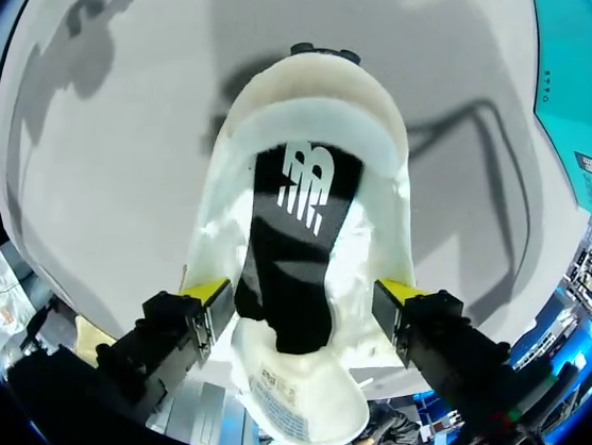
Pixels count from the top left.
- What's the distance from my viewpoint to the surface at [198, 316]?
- 7.3 centimeters
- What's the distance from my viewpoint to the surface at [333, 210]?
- 12.7 centimeters
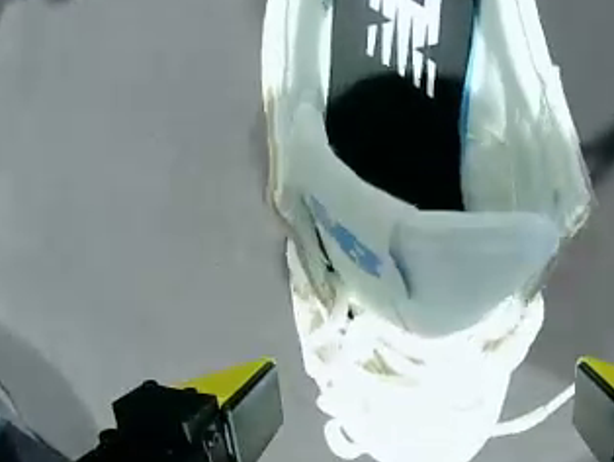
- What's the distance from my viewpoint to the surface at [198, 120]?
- 21.9 centimeters
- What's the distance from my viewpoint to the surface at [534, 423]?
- 22.1 centimeters
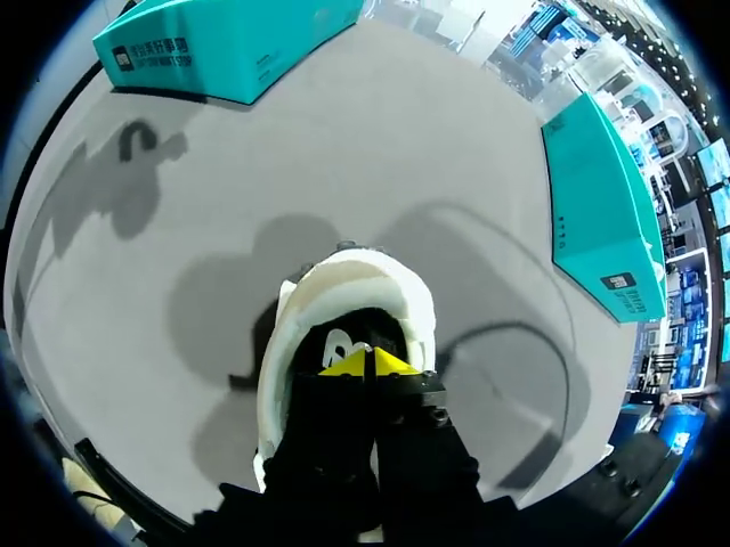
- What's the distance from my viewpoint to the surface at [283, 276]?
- 17.6 centimeters
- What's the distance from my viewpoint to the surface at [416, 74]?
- 26.5 centimeters
